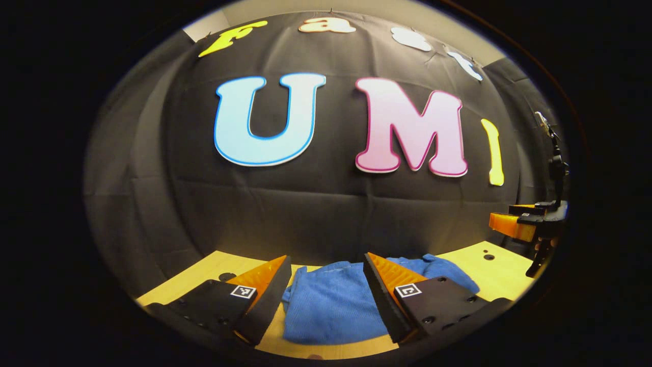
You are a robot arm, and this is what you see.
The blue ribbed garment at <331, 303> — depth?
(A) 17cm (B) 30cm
(B)
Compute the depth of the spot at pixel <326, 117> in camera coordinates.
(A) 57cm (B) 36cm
(B)
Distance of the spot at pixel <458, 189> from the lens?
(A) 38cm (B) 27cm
(A)
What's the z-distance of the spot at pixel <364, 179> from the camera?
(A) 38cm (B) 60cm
(A)
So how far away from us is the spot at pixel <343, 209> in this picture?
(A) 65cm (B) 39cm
(B)
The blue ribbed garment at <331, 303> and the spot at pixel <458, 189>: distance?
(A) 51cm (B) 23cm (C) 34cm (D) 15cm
(A)
